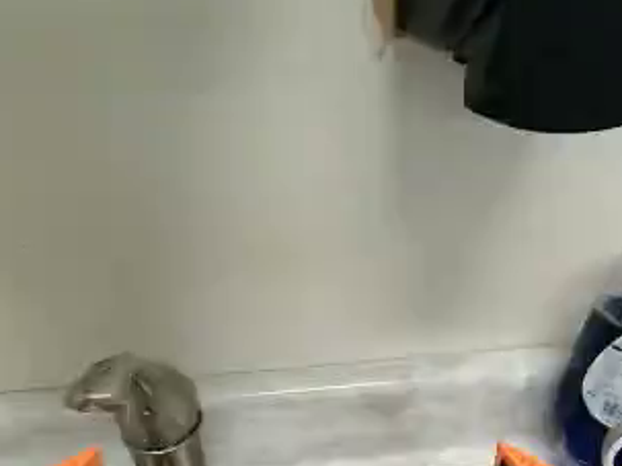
Pick the farther one: the surface at 226,265 or the surface at 317,5.
=> the surface at 226,265
Pick the farther one: the surface at 263,81 or the surface at 56,323.
=> the surface at 56,323
How far into the scene is the surface at 259,230, counting from the camera?
=> 33.4 cm
Estimate the distance between the camera and the surface at 42,315.
=> 33.7 cm
In this photo, does the surface at 189,165 lie less than 70 cm from the point the shot was taken from?
=> yes
